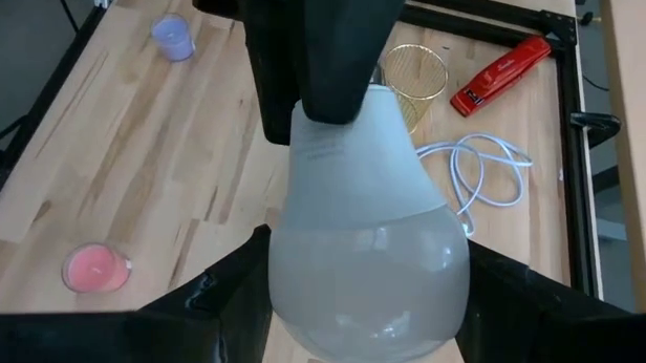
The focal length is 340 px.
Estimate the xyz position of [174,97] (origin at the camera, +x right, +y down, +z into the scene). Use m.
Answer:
(-0.208, -0.118, 0.477)

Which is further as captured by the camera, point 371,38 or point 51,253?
point 51,253

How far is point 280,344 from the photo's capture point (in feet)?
1.235

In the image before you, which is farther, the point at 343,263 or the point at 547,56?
the point at 547,56

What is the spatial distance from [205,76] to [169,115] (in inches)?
3.14

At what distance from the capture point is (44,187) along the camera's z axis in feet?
1.362

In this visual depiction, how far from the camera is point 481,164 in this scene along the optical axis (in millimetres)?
481

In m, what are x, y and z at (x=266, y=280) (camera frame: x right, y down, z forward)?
(-0.014, 0.025, 0.085)

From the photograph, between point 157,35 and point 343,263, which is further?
point 157,35

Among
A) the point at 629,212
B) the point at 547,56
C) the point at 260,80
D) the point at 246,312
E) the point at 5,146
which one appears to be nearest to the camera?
the point at 246,312

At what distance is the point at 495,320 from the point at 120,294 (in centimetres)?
41.9

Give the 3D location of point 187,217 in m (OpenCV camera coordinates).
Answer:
(-0.167, 0.045, 0.418)

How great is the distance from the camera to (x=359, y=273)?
0.253ft

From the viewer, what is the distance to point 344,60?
3.17 inches

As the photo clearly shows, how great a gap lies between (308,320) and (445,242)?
3.7cm

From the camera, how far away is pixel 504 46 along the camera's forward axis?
1.874ft

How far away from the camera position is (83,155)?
0.435 m

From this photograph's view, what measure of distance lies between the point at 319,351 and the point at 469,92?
501 millimetres

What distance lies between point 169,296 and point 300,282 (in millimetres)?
29

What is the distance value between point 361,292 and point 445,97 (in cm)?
50.2

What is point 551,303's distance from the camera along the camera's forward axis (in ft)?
0.197

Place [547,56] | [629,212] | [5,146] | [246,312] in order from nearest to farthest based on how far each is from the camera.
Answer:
1. [246,312]
2. [5,146]
3. [629,212]
4. [547,56]

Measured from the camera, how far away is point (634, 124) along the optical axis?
1.857 ft
